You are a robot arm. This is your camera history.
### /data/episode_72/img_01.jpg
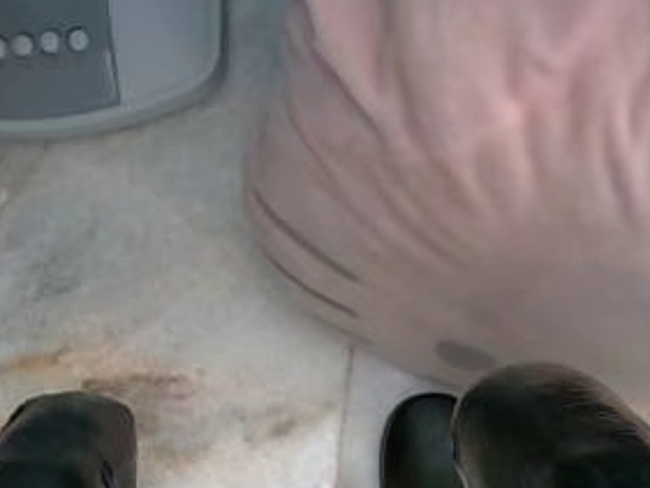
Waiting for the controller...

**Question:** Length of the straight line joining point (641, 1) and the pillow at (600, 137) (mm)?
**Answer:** 45

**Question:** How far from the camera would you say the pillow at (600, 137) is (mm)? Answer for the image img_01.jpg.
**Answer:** 343

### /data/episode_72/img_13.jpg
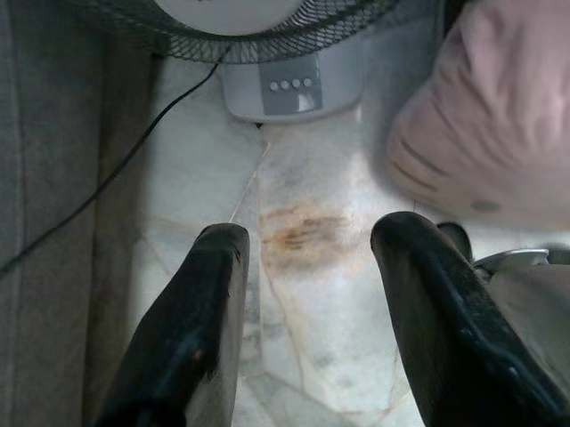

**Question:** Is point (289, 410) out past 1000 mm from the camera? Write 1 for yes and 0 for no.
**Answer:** 0

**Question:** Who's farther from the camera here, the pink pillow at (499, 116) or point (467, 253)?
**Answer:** point (467, 253)

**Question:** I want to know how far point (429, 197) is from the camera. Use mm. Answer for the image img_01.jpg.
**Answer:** 386

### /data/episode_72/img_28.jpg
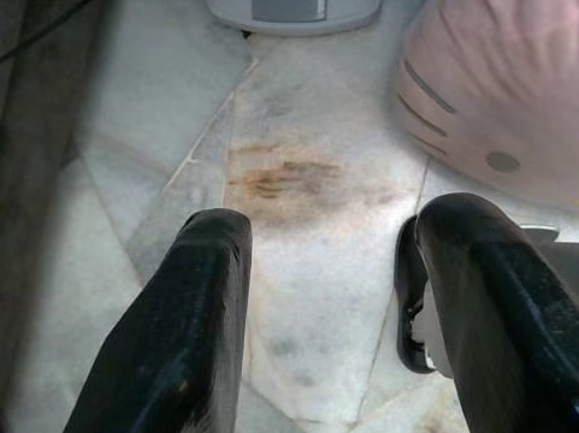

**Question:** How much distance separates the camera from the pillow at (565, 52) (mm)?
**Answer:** 335

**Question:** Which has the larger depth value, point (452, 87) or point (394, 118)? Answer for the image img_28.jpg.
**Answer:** point (394, 118)

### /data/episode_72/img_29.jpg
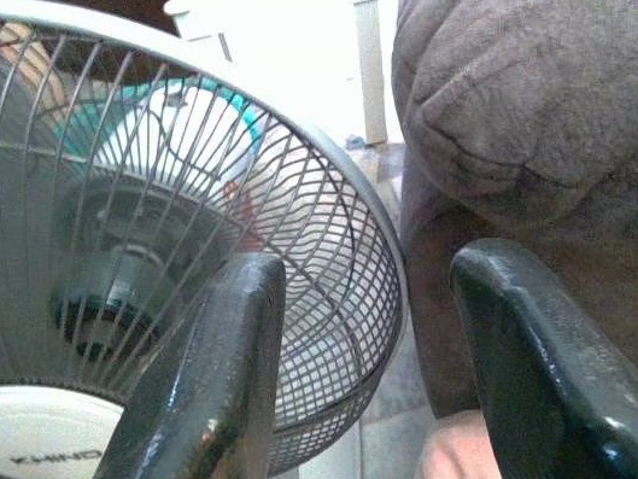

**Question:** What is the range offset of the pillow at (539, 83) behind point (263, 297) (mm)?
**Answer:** 47

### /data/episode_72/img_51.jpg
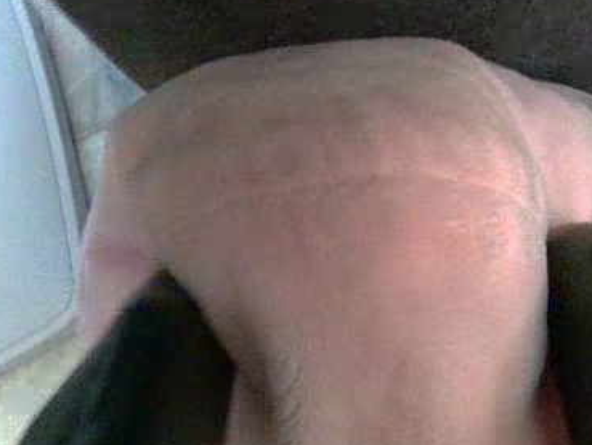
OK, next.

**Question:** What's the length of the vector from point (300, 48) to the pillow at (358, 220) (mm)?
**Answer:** 39

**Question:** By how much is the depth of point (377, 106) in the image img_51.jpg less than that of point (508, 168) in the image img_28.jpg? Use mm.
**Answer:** 403

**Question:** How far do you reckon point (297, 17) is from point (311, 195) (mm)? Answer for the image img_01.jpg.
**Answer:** 85

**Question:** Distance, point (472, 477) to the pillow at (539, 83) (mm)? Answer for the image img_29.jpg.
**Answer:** 243

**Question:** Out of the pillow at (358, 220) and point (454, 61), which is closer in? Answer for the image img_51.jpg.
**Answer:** pillow at (358, 220)

